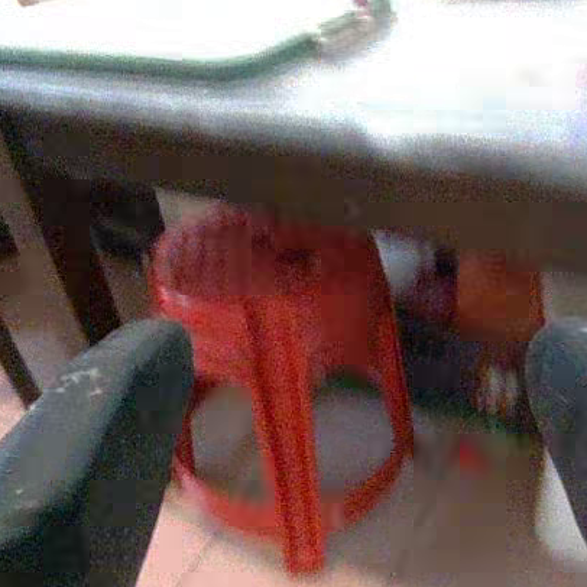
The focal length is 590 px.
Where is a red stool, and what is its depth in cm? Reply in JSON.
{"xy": [281, 304], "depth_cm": 62.7}
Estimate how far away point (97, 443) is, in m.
0.064
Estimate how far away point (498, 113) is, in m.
0.346
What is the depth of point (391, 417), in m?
0.893
